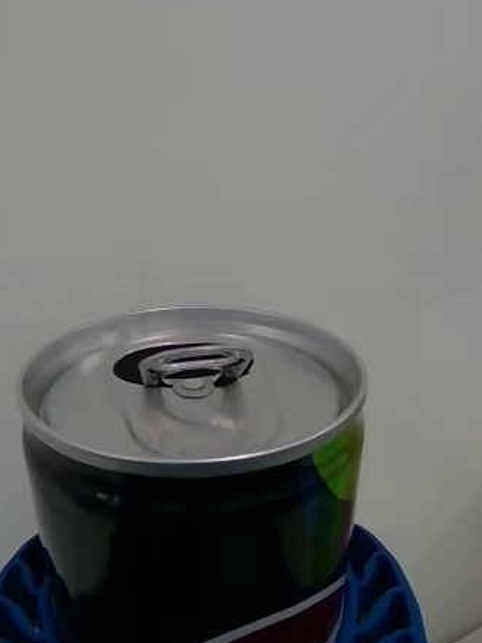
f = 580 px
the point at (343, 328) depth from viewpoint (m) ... 0.283
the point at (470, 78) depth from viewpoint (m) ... 0.271
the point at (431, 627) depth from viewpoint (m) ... 0.437
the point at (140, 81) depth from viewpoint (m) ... 0.196
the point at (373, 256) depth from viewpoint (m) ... 0.277
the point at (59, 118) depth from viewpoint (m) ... 0.186
